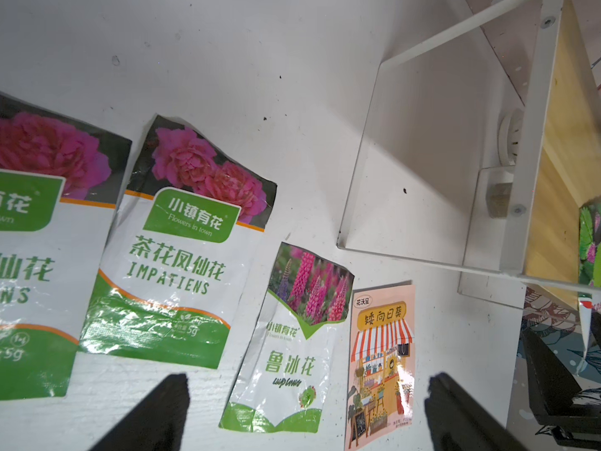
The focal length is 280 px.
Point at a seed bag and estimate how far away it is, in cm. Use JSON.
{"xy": [196, 204], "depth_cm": 20.2}
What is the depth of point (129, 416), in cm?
7.2
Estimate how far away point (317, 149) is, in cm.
27.5
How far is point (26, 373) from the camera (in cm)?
15.7
